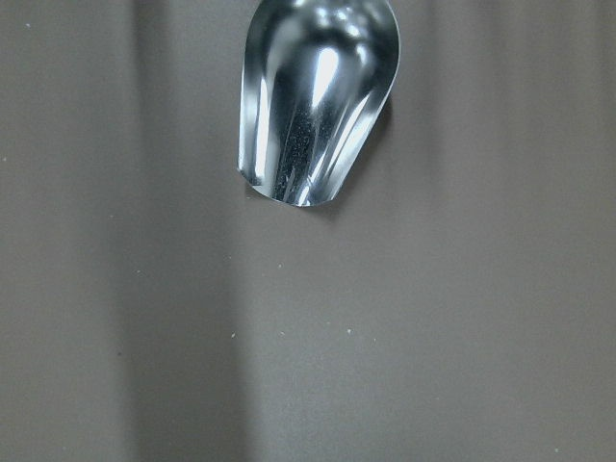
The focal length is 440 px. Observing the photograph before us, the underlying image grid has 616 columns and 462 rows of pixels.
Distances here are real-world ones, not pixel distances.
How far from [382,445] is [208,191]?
0.227 metres

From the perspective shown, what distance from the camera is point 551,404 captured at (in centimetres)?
33.1

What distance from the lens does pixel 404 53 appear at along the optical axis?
1.043 feet

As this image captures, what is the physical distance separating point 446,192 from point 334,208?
0.082 meters

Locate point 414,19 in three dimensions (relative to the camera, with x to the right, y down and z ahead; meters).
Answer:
(0.075, -0.150, 0.317)

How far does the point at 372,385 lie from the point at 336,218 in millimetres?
126

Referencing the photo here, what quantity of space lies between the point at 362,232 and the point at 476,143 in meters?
0.104

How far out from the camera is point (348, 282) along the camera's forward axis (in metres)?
0.325

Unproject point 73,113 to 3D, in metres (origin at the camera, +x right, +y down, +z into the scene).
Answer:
(-0.168, -0.083, 0.317)

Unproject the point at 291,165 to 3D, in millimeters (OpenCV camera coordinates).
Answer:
(-12, -45, 308)

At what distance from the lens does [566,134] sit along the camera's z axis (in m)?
0.322

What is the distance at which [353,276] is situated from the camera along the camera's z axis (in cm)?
32.5

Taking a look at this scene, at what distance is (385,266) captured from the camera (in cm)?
32.5

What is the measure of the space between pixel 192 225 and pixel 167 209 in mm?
21

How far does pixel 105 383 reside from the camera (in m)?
0.326

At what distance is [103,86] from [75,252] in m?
0.121

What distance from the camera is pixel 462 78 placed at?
31.9cm

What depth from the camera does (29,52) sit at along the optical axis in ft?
1.032
